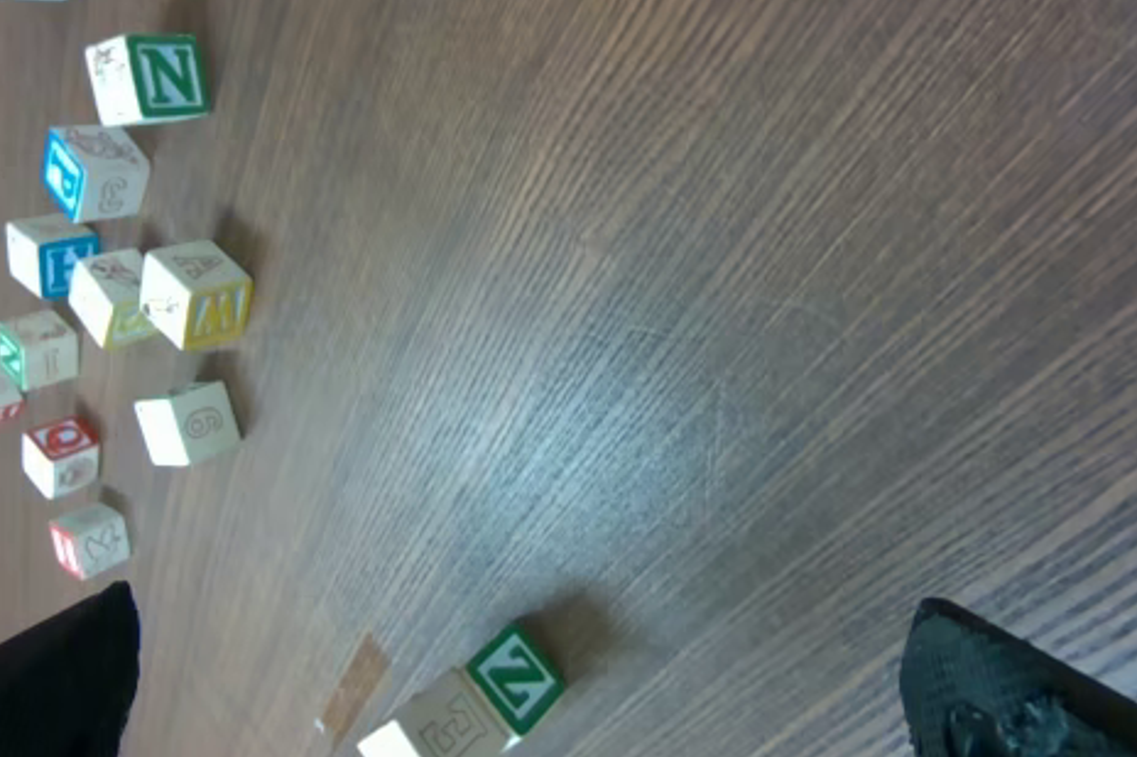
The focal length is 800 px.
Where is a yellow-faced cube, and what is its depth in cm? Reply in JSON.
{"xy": [194, 280], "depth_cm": 30.8}
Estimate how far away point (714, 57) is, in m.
0.190
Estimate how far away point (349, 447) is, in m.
0.317
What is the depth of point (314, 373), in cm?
31.7
